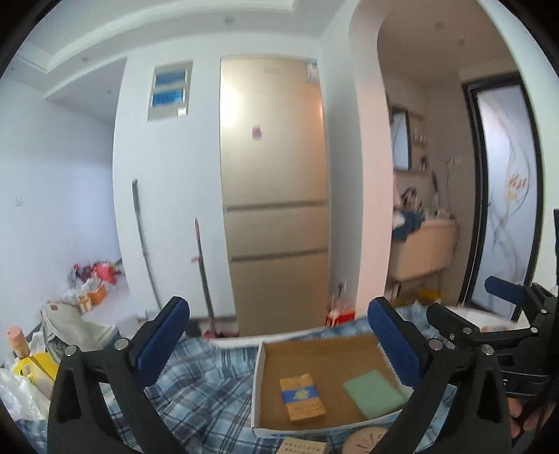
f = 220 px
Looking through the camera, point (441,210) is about 157.0 centimeters away.
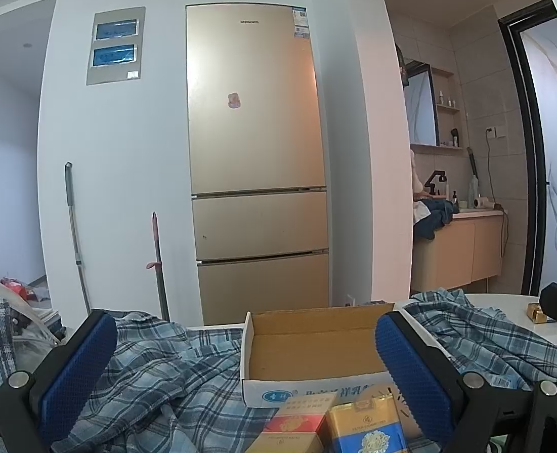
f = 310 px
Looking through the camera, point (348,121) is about 151.1 centimeters away.
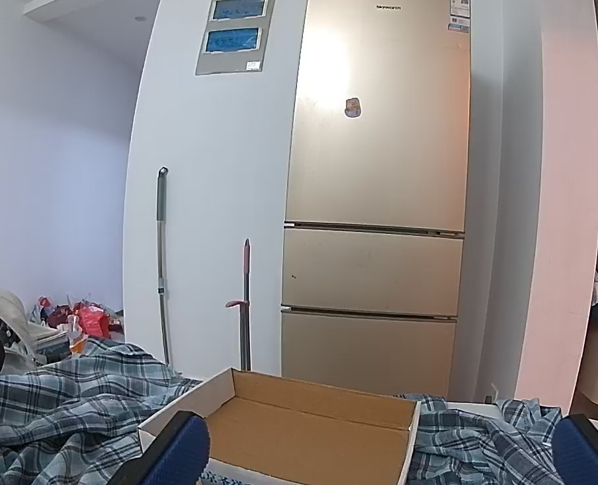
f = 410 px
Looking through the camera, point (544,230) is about 112.6 centimeters away.
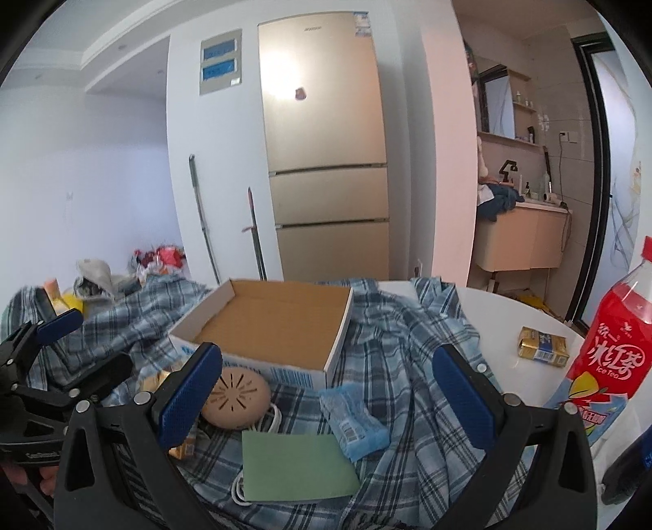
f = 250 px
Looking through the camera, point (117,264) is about 221.3 centimeters away.
